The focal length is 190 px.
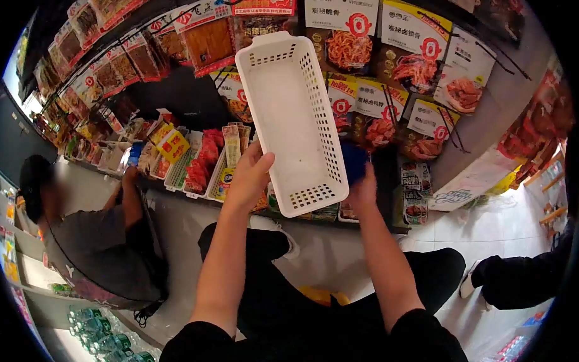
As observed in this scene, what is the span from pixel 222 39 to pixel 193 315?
2.258 feet

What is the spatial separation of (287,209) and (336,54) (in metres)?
0.404

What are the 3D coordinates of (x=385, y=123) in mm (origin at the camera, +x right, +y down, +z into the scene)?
(324, -190, 575)

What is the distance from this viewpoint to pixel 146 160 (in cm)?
77.5

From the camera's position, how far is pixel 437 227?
78.7cm

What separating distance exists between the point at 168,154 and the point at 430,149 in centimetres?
106.8

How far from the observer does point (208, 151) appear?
0.761 metres

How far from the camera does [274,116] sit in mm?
364

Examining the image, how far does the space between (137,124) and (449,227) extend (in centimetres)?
191.8

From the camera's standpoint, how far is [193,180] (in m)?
0.711

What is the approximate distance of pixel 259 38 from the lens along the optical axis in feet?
0.763

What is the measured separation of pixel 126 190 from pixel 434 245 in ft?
4.877

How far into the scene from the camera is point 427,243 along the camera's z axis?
0.763 metres

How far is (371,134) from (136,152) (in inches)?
43.91

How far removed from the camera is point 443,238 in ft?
2.518

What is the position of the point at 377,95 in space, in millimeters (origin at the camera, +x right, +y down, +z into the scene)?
(281, -267, 527)

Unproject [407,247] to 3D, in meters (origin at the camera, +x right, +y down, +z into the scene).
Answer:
(0.531, 0.302, 0.720)

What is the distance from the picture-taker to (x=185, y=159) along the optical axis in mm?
852
